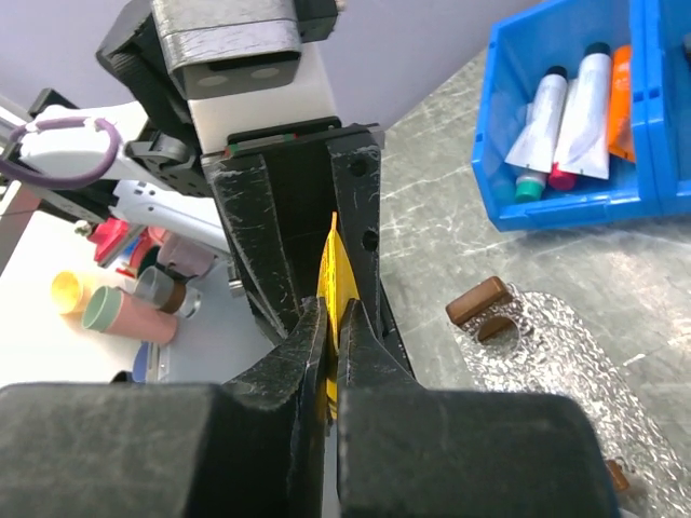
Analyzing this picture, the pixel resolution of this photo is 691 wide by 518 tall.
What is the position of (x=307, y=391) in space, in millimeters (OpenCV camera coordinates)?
(-8, 23, 74)

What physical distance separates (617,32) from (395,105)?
357 mm

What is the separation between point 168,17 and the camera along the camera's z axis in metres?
0.128

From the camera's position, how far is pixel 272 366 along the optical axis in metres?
0.086

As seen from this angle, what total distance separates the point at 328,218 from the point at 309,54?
71mm

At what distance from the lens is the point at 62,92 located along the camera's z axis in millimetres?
630

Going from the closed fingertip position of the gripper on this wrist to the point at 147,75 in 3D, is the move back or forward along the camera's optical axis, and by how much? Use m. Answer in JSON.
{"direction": "forward", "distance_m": 0.052}

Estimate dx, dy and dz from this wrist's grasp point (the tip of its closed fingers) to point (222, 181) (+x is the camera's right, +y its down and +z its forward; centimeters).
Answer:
(-4.4, -4.7, 1.1)

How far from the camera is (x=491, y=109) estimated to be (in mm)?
459

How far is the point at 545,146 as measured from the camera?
18.46 inches

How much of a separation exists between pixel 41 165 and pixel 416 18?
21.40 inches

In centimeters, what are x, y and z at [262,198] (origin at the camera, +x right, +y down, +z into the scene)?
(-3.6, -2.3, 16.7)

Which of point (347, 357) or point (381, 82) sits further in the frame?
point (381, 82)

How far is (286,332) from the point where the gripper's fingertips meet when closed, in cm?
4.5

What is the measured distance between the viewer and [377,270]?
19.2 cm

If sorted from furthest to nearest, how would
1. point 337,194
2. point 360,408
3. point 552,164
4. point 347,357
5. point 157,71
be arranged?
1. point 552,164
2. point 157,71
3. point 337,194
4. point 347,357
5. point 360,408

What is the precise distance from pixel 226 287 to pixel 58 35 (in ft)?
1.569

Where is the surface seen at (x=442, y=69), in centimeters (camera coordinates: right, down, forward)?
(14.9, -31.5, 71.2)

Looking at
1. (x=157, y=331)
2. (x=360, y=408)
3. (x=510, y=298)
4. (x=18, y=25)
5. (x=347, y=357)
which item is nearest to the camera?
(x=360, y=408)

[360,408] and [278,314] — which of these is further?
[278,314]

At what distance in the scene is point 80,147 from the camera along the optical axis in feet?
1.138

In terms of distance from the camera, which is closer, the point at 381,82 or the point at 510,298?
the point at 510,298

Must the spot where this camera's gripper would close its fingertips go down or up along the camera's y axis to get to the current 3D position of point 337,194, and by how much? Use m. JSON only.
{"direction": "up", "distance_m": 0.044}

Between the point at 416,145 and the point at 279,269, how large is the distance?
54.0 centimetres

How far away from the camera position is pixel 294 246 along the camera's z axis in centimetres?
20.5

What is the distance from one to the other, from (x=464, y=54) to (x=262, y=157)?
64.9cm

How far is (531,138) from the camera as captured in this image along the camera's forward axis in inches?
18.78
